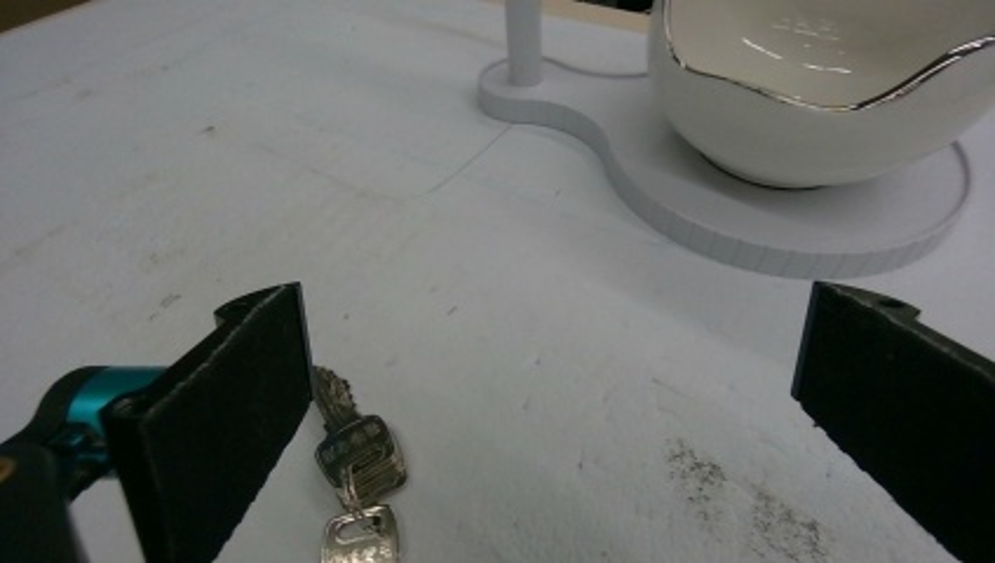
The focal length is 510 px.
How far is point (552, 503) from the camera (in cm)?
16.0
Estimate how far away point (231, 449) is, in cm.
6.8
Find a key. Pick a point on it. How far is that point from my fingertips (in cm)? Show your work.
Where the fingertips would meet: at (537, 310), depth ≈ 11.2 cm
Key: at (360, 533), depth ≈ 15.4 cm
Ahead = object depth - fingertip depth = 15.4 - 11.2 = 4.2 cm
Right of the fingertips ≈ -5.0 cm
Down from the fingertips ≈ 7.0 cm
Total distance = √(ahead² + right² + down²) = √(4.2² + (-5.0)² + 7.0²) = 9.6 cm
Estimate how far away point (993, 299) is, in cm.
20.4
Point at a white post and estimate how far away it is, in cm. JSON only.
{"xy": [529, 41], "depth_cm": 29.1}
